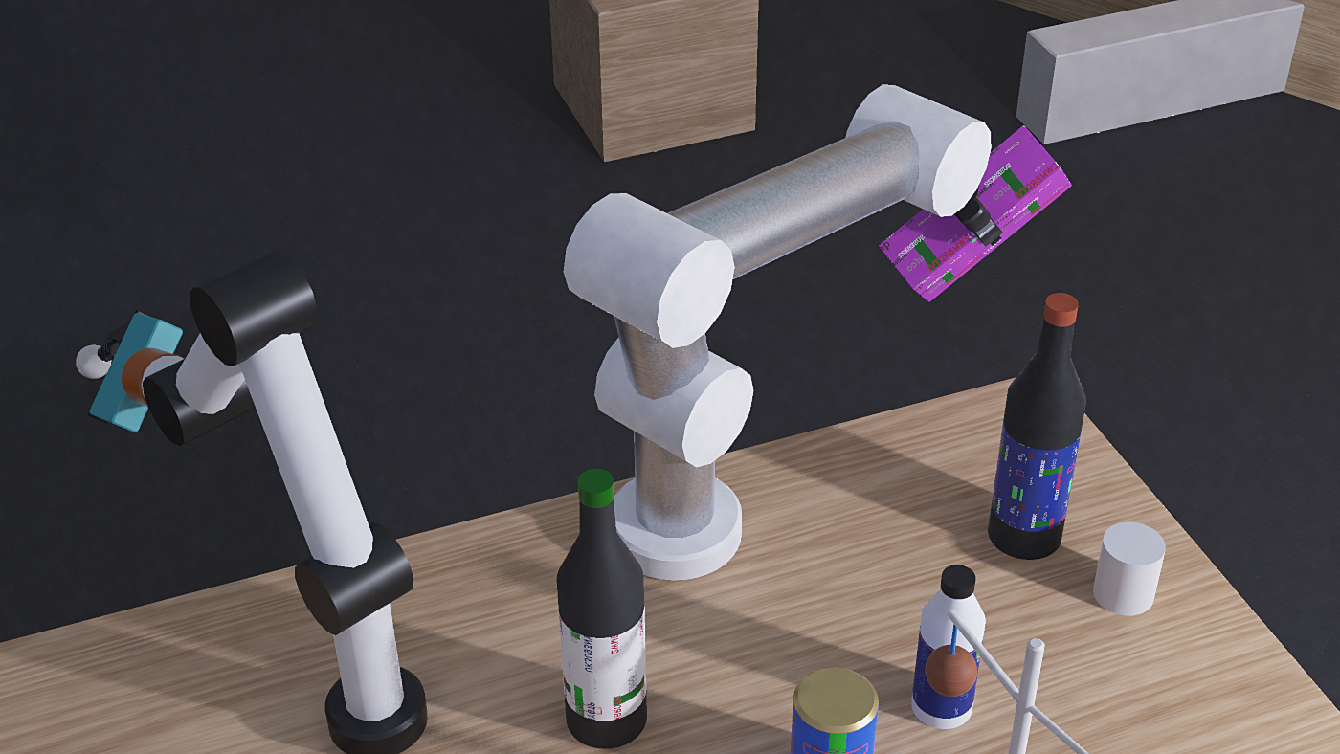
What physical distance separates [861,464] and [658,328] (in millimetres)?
460

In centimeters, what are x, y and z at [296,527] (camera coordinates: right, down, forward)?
(-60.5, 24.4, 295.3)

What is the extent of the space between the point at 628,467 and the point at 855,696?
1.50m

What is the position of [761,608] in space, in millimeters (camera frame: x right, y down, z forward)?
(91, 230, 1816)

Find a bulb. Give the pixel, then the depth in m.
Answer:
(96, 360), 1.865 m

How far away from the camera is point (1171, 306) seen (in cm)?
338.8

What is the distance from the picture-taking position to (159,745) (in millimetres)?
1688

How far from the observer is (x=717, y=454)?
1773 millimetres

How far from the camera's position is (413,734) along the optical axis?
5.500 ft

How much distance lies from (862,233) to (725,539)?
181.8 cm

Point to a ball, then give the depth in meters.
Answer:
(950,671), 1.494 meters

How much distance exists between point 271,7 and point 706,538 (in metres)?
2.85

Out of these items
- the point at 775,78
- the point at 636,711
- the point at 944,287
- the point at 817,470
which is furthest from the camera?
the point at 775,78

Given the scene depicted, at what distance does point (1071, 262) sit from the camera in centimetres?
349.7

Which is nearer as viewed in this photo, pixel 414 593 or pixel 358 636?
pixel 358 636

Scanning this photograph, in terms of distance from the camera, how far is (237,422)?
3.16m

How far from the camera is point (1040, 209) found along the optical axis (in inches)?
83.85

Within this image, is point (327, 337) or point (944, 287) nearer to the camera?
point (944, 287)

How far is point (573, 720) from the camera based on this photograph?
5.500 feet
